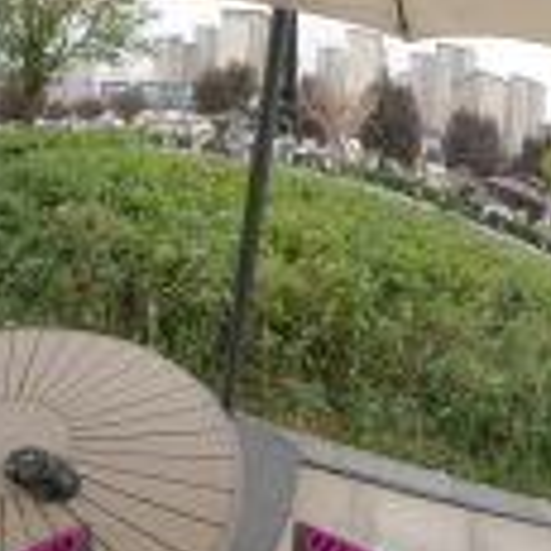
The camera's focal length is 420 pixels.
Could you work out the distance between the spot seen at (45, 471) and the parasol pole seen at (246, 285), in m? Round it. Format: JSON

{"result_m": 0.8}

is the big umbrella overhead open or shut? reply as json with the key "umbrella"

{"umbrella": "open"}

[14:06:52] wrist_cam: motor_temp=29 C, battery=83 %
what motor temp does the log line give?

the log gives a motor temp of 29 c.

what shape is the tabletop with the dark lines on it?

round

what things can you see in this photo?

there's a table with a dark object on it, a dark pole, part of an umbrella, green bushes, trees, tall buildings and some bright magenta bits at the bottom.

